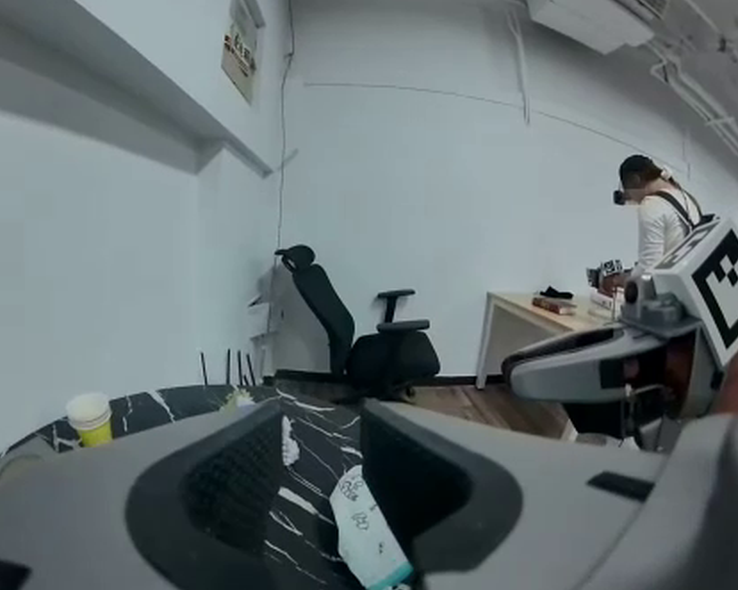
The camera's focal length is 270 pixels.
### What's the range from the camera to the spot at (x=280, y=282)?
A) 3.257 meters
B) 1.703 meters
B

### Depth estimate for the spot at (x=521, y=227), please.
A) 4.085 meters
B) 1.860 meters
B

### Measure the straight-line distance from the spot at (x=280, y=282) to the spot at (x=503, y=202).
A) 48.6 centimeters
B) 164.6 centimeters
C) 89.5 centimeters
B

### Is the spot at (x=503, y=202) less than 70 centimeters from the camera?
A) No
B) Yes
A

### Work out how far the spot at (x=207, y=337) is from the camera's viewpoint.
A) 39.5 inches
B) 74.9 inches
A

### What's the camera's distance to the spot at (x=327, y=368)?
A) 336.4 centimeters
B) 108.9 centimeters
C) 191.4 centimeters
C

